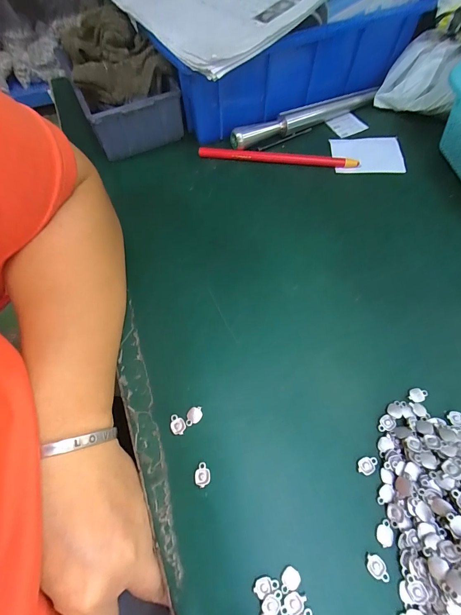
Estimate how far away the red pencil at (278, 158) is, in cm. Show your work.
Edge pixels: (198, 151), (359, 164)
True span across the view ≈ 17.5 cm
Apparent span = √((359 − 198)² + (164 − 151)²) = 162 px
Focal length ≈ 310 px
Distance from the camera = focal length × true span / apparent span = 310 × 17.5 / 162 = 33.5 cm
